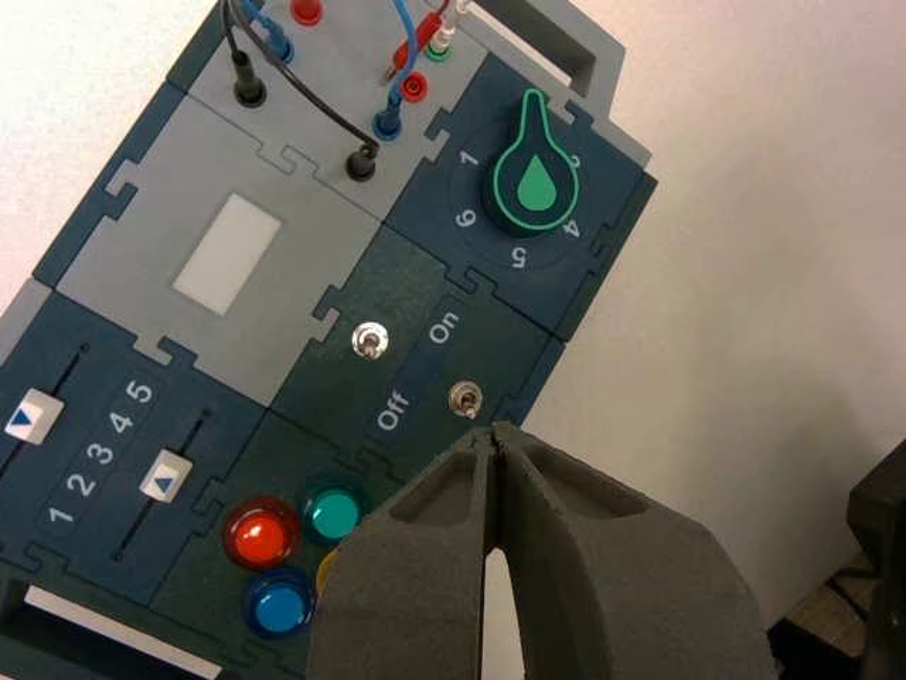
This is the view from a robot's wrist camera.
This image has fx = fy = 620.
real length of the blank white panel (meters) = 0.048
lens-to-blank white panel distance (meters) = 0.265
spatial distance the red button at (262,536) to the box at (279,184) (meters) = 0.153
